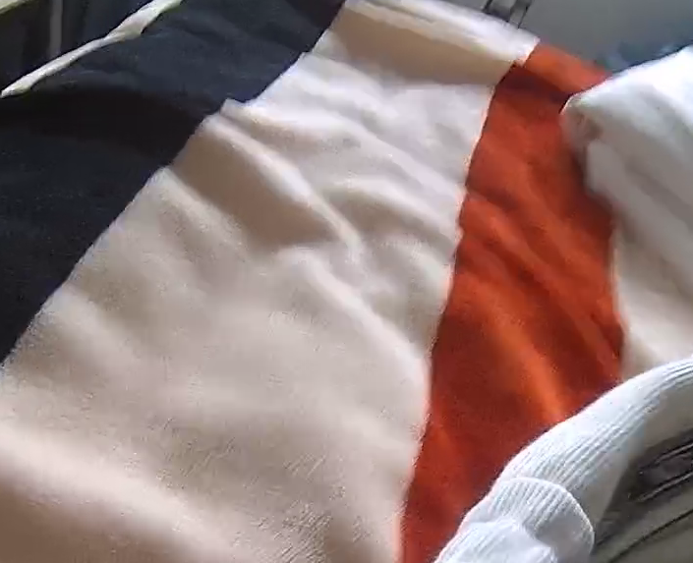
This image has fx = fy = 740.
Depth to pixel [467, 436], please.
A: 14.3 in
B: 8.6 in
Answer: B
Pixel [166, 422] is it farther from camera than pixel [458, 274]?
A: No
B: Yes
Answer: A
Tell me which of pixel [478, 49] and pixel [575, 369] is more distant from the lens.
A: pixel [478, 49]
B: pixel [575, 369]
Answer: A
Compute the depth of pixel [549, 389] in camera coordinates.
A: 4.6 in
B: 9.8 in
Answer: B
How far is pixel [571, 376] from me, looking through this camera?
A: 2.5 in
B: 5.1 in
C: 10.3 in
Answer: C
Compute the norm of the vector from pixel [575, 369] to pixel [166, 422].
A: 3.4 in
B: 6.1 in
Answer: B
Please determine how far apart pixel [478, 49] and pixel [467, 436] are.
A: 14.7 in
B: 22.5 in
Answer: A
